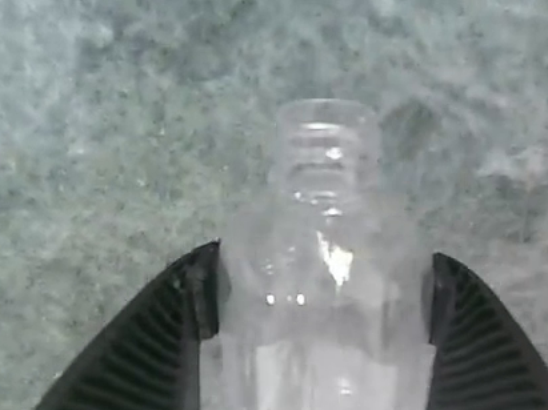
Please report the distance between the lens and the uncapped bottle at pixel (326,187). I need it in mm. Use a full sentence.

The uncapped bottle at pixel (326,187) appears at a camera distance of 128 millimetres.

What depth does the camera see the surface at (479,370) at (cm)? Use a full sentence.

The z-distance from the camera to the surface at (479,370) is 9.6 centimetres.

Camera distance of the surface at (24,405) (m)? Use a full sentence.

The estimated depth of the surface at (24,405) from the camera is 0.172 metres.

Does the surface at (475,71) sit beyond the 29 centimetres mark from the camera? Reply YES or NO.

NO

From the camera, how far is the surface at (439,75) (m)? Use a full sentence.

The surface at (439,75) has a depth from the camera of 0.125 metres.

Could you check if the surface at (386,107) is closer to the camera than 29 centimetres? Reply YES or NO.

YES

